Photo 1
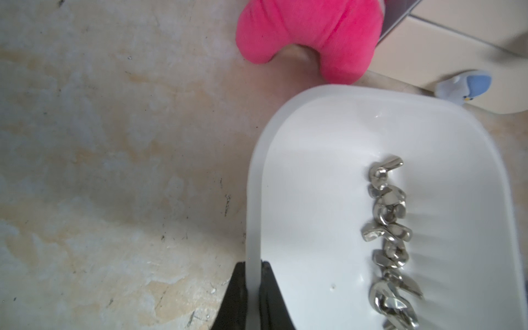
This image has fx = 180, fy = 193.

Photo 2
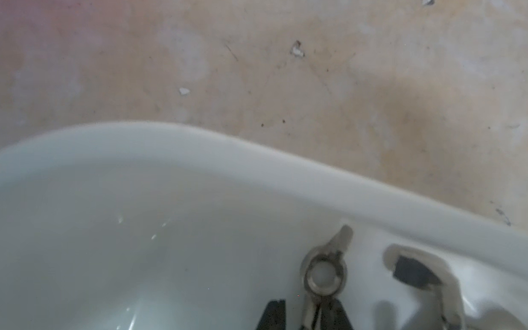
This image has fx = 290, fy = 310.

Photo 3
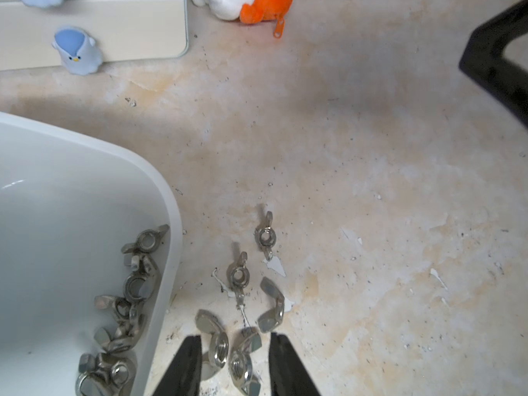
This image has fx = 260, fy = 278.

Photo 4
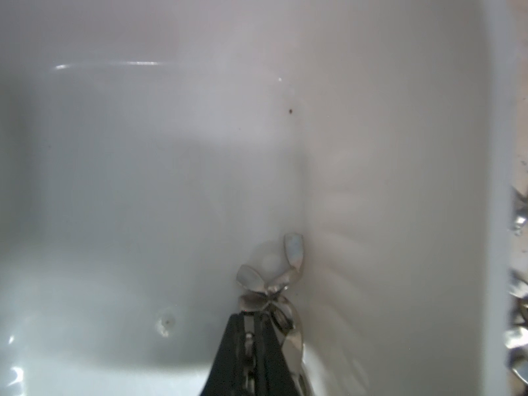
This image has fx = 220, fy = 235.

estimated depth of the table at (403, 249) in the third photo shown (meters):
0.235
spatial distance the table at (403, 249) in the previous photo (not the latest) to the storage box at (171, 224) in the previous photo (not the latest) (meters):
0.198
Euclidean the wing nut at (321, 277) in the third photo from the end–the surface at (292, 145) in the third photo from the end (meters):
0.046
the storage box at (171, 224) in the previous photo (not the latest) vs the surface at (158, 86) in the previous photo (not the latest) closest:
storage box at (171, 224) in the previous photo (not the latest)
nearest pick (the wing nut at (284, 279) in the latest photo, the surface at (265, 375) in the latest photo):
surface at (265, 375) in the latest photo
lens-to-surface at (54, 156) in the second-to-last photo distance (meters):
0.141
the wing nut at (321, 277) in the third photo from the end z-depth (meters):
0.102
